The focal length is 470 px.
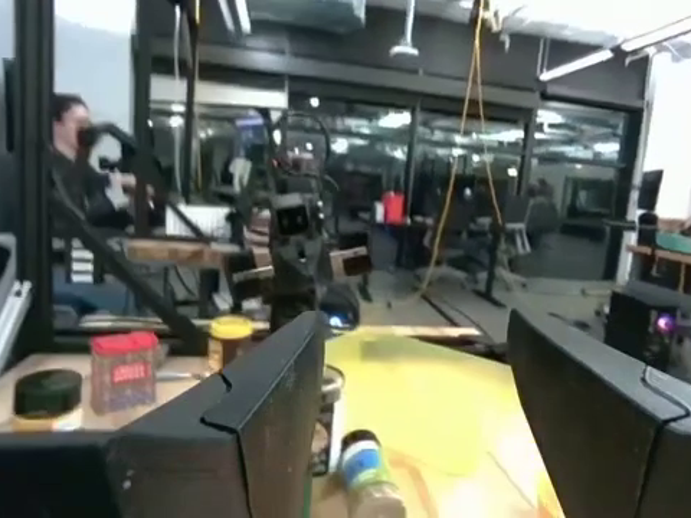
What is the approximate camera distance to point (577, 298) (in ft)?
15.909

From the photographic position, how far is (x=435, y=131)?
181.05 inches

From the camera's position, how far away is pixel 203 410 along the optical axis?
64mm

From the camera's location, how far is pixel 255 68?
430.7 centimetres

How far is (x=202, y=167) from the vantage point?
424.1cm

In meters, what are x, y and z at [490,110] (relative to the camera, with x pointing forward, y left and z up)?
(4.616, -1.457, 1.497)

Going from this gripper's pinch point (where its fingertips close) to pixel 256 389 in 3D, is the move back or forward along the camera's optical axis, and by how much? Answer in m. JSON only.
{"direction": "back", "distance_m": 0.038}

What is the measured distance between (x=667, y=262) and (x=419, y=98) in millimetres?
2606

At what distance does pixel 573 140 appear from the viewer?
15.638 ft

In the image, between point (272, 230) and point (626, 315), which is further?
point (626, 315)

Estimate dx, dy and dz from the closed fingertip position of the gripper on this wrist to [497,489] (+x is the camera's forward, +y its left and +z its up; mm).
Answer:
(349, -132, -212)

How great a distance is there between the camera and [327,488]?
44.5cm

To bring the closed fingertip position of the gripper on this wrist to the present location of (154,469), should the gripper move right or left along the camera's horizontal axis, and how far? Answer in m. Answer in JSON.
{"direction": "left", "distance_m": 0.036}

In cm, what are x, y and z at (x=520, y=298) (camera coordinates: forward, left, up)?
(474.4, -181.3, -41.0)

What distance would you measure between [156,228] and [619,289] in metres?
3.236

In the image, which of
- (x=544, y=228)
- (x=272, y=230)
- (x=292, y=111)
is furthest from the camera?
(x=544, y=228)

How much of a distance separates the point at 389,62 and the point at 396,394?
4.303 metres

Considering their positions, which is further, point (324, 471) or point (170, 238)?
point (170, 238)

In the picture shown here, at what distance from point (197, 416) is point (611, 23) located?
201.75 inches

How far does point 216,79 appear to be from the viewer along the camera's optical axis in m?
4.319

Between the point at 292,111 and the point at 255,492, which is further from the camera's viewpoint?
the point at 292,111

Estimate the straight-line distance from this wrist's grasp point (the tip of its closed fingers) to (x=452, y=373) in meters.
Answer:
0.591

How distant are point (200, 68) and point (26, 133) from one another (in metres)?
4.035

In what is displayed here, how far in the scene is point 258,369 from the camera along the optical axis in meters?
0.077

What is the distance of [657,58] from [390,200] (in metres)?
3.186

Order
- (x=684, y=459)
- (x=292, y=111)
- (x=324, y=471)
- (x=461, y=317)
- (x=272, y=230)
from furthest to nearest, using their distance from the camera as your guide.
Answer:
(x=292, y=111), (x=461, y=317), (x=272, y=230), (x=324, y=471), (x=684, y=459)

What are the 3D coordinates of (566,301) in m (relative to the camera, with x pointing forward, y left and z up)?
(4.711, -2.296, -0.441)
